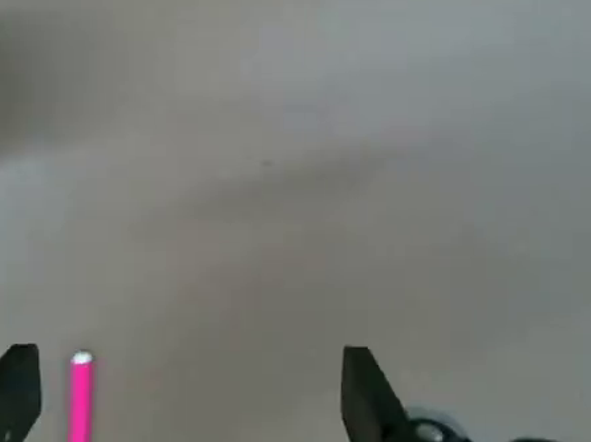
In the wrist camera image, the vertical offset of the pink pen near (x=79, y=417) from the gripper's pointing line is 7.4 in down.
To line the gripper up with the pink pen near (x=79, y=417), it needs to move 4.8 in left.
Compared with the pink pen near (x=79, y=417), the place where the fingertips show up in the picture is higher.
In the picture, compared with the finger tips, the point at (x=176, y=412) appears lower.
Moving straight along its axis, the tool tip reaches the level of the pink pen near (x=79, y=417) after 10.7 in.
